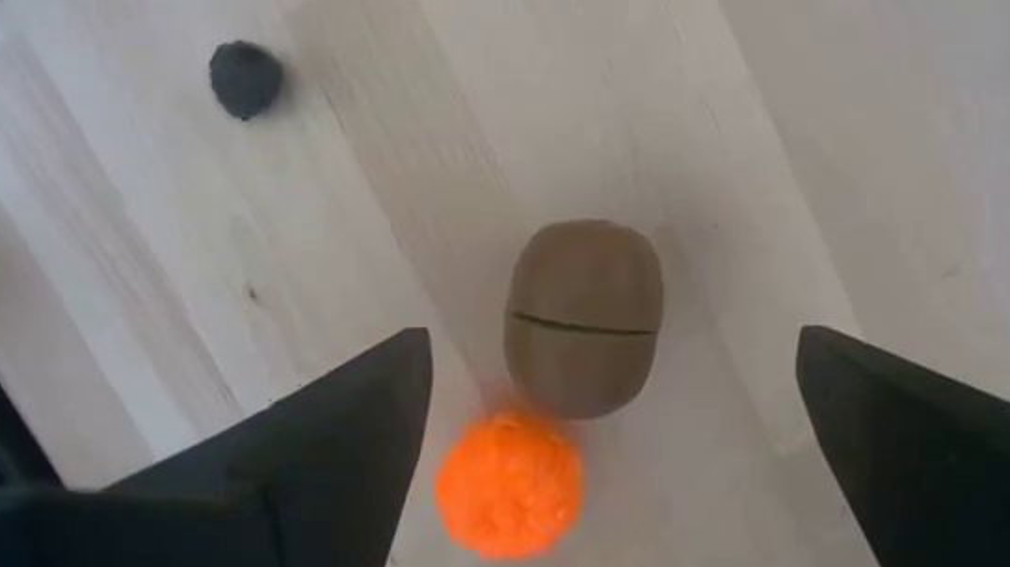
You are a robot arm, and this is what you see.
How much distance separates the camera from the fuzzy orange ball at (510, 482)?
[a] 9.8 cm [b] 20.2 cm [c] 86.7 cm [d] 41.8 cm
b
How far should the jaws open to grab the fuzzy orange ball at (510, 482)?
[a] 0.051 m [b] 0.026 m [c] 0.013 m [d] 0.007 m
a
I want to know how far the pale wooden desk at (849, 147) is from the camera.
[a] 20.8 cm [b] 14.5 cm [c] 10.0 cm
a
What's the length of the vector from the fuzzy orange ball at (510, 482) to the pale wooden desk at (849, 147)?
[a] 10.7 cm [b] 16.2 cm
b
